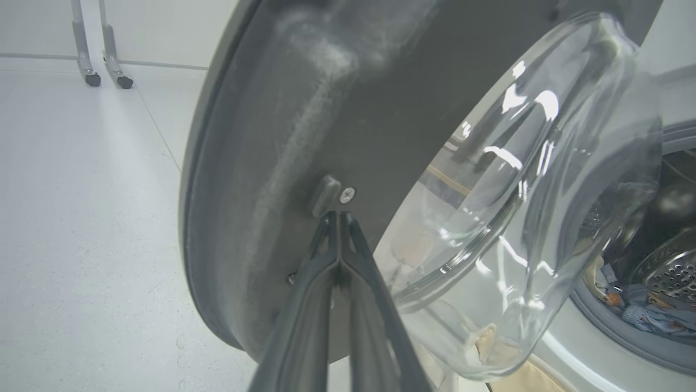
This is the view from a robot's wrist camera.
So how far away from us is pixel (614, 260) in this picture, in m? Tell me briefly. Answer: In camera coordinates, pixel (614, 260) has a depth of 0.452 m.
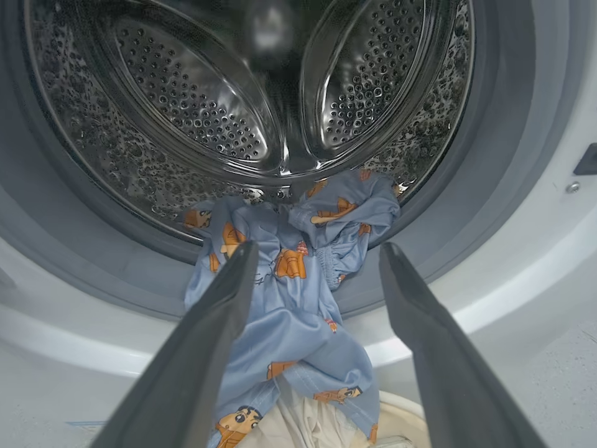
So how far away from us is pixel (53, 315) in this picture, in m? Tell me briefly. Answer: In camera coordinates, pixel (53, 315) has a depth of 0.256 m.
